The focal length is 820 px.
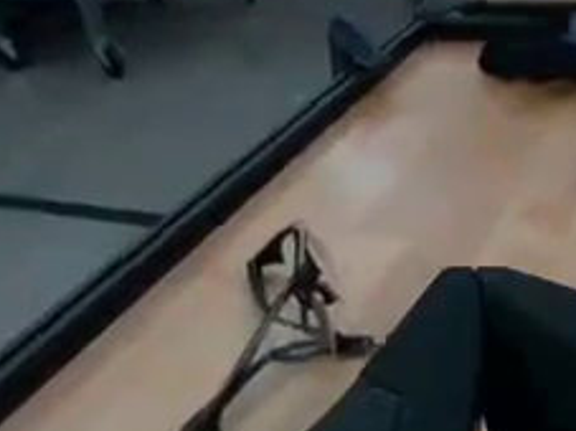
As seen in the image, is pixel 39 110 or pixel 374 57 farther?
pixel 39 110

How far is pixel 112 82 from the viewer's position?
347.9 centimetres

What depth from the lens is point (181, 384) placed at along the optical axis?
0.404 metres

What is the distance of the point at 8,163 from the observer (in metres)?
2.900

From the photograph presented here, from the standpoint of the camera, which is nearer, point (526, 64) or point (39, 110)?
point (526, 64)

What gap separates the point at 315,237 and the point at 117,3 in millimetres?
4416

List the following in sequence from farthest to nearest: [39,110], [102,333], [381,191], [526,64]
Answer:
[39,110] → [526,64] → [381,191] → [102,333]

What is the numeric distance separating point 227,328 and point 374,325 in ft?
0.253

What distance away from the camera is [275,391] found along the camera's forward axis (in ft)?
1.261

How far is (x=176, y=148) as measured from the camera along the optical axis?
2.774 m

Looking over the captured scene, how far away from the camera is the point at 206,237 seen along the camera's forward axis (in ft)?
1.720

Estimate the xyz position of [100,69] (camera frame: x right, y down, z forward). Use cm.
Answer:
(-79.0, -63.1, 365.0)

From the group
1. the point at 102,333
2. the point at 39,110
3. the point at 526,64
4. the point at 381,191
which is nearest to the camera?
the point at 102,333

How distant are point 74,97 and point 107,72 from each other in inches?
9.39

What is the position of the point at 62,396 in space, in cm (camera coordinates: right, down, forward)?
(-10.5, 8.5, 41.6)

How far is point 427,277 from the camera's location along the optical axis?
1.437 ft

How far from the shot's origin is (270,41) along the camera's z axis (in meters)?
3.624

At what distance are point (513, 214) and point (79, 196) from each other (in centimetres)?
222.7

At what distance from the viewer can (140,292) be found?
18.84 inches

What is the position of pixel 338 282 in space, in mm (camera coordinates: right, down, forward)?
(29, 36, 452)

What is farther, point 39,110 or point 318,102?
point 39,110

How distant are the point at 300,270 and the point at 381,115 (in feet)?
0.933

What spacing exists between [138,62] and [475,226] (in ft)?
11.013
